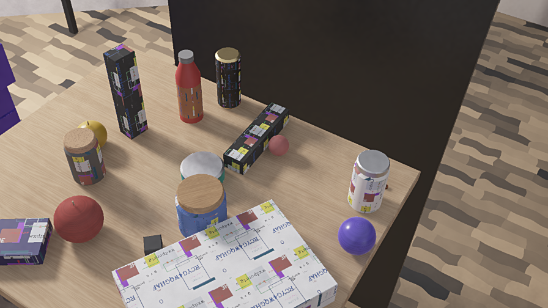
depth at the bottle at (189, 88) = 113 cm
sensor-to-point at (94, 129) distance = 110 cm
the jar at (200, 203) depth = 92 cm
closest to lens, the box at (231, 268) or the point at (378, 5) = the box at (231, 268)
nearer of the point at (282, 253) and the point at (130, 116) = the point at (282, 253)
